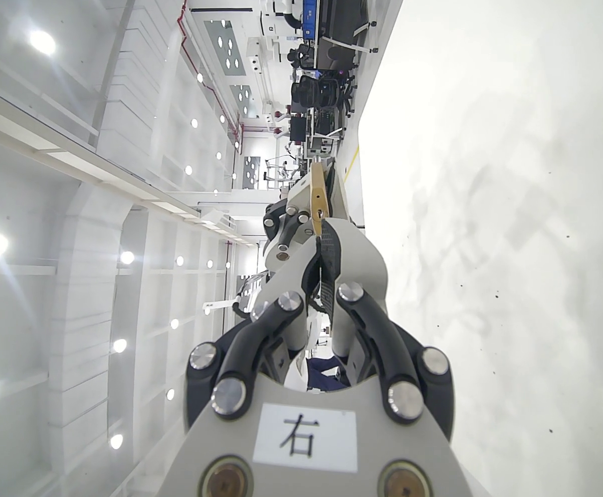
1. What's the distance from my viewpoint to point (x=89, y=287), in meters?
Maybe 3.39m.
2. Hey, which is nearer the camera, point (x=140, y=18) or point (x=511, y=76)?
That would be point (x=511, y=76).
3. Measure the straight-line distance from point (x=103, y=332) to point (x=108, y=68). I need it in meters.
Estimated: 4.04m.
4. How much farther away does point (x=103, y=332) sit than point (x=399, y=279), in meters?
3.20m, approximately.
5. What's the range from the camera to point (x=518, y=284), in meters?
Maybe 0.16m.
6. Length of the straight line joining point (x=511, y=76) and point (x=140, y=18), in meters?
The distance is about 5.71m.
